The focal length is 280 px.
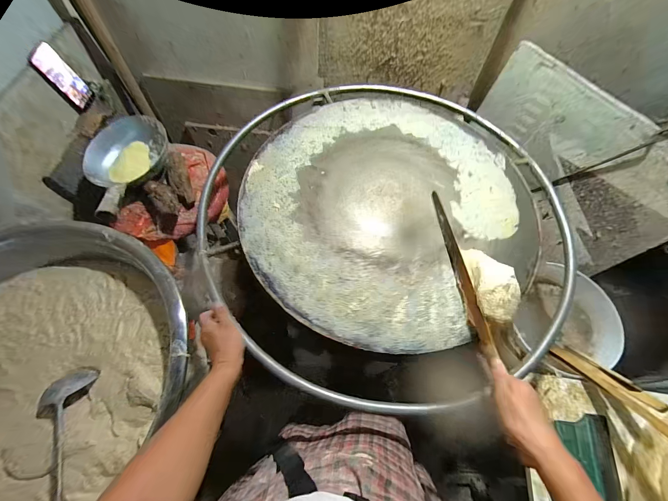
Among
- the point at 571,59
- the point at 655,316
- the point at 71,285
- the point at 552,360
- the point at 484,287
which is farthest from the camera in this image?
the point at 655,316

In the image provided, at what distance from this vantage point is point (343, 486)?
34.3cm

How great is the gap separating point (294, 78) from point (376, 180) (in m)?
0.529

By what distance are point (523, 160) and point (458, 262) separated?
407 mm

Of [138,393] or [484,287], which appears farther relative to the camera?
[138,393]

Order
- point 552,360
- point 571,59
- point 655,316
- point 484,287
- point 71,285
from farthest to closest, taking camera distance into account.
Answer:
point 655,316, point 571,59, point 552,360, point 71,285, point 484,287

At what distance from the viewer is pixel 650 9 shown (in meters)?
0.704

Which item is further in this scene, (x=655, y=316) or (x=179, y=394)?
(x=655, y=316)

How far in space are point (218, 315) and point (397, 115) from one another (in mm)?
637

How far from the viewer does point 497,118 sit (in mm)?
875

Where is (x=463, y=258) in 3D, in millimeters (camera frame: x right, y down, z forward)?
(237, 14, 519)

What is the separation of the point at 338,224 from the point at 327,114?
1.078ft

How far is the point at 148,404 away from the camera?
21.22 inches

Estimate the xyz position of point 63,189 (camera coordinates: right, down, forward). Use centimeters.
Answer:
(-76.3, -17.1, 79.9)

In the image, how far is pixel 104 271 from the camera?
0.633m

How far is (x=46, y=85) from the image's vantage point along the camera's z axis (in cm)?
77.9

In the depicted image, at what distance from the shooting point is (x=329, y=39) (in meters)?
0.803

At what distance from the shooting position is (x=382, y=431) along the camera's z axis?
0.503 m

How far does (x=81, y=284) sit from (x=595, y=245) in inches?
52.23

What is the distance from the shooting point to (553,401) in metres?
0.624

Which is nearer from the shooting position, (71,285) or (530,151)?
(71,285)

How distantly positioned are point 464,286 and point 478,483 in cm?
99.0

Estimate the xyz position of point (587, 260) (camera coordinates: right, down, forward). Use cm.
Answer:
(76.2, 3.2, 85.3)
